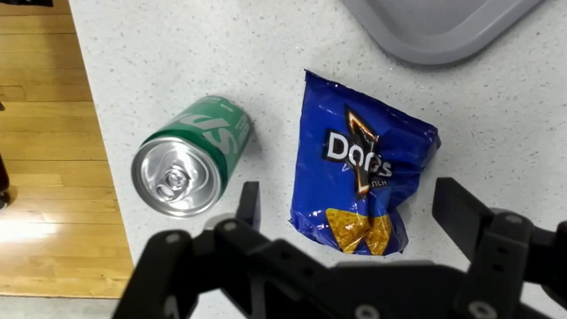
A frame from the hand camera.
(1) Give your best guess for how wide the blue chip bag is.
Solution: 100 millimeters
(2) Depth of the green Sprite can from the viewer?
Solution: 186 millimeters
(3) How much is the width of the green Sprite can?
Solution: 51 millimeters
